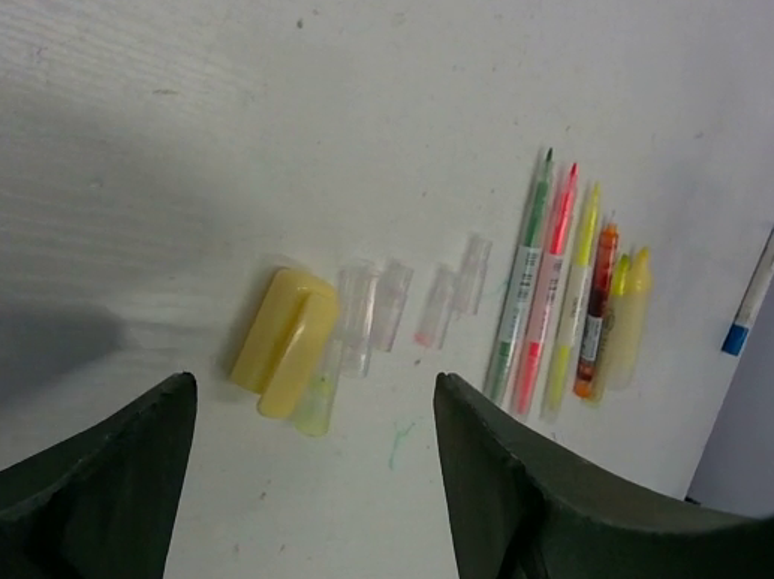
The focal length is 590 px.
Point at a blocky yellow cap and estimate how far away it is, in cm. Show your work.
Pixel: (283, 358)
Edge pixels: (258, 403), (314, 276)
Size in pixels = sqrt((314 - 258)^2 + (403 - 276)^2) = 139 px
Actual size: about 4.3 cm
Depth = focal length * actual size / size in pixels = 590 * 4.3 / 139 = 18.3 cm
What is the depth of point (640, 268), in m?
0.370
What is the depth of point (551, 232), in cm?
29.1
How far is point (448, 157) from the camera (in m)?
0.225
